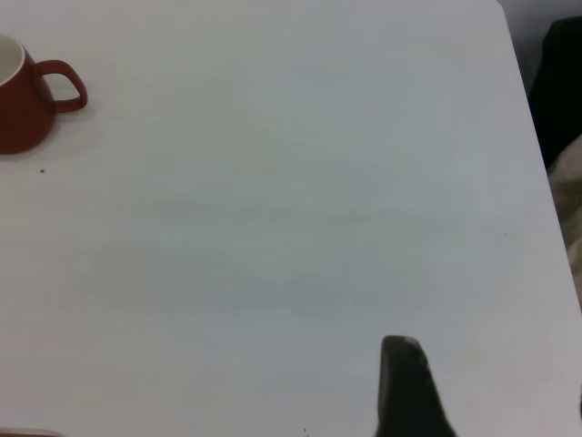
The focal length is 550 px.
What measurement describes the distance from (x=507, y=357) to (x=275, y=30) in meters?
0.425

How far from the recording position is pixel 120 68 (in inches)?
23.58

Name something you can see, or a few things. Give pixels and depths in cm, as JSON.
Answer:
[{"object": "red cup", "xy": [24, 105], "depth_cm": 49.6}]

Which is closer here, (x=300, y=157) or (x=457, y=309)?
(x=457, y=309)

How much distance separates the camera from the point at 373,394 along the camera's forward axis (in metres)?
0.455

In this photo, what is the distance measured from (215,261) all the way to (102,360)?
0.124m

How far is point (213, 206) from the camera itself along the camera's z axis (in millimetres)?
527

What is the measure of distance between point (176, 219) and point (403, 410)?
445 mm

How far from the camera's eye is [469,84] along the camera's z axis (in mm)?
620

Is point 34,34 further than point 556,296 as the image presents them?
Yes

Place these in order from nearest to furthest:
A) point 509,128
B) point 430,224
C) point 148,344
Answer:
point 148,344 → point 430,224 → point 509,128

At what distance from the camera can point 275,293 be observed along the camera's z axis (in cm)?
49.0

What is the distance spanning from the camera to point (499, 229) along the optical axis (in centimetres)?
53.4

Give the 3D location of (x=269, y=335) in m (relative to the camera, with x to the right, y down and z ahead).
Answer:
(-0.014, 0.096, 0.472)

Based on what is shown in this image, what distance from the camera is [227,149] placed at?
559 millimetres

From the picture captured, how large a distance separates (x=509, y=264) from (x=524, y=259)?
0.054ft

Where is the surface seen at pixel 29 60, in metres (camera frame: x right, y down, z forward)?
(-0.226, -0.144, 0.493)

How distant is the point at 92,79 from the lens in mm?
590
